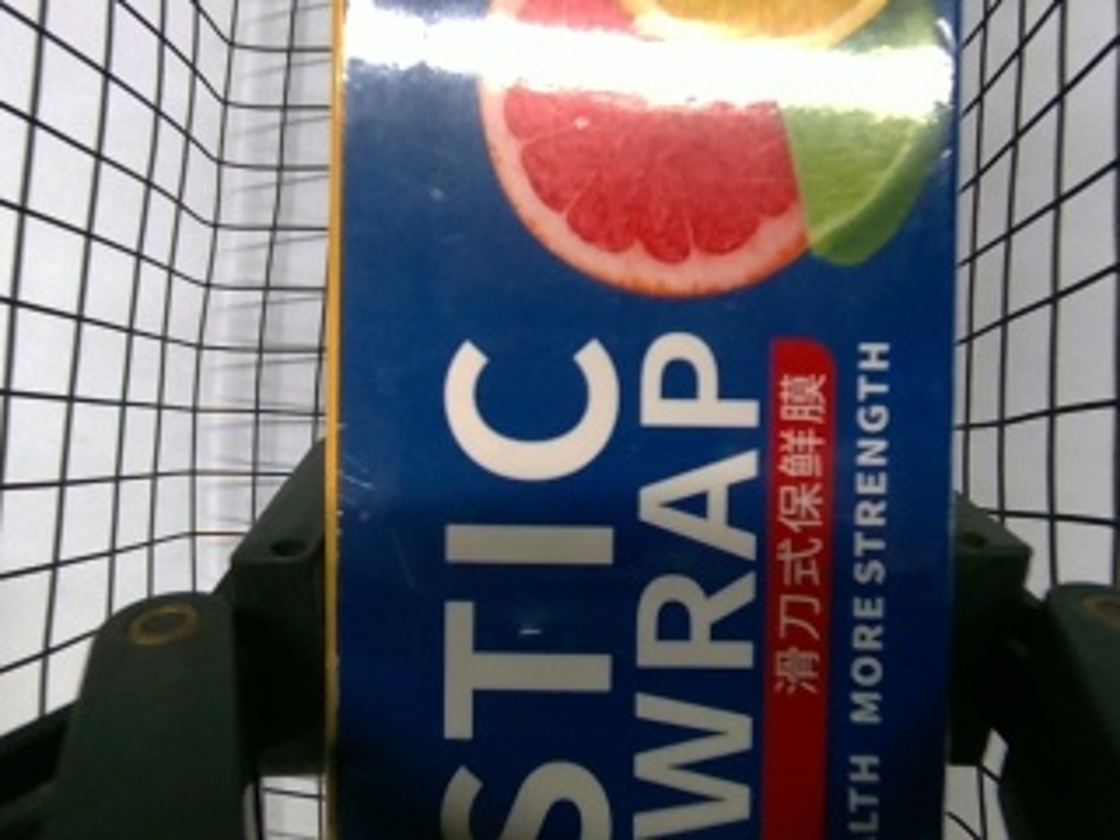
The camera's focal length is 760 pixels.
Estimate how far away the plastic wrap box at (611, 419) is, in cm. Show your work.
Physical size ≈ 4.5 cm
Opposite edges: (330, 419), (950, 419)
Apparent size = 950 − 330 = 620 px
Distance = focal length × physical size / apparent size = 760 × 4.5 / 620 = 5.5 cm
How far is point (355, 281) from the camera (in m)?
0.056
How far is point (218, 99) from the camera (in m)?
0.174
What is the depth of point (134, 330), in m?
0.167
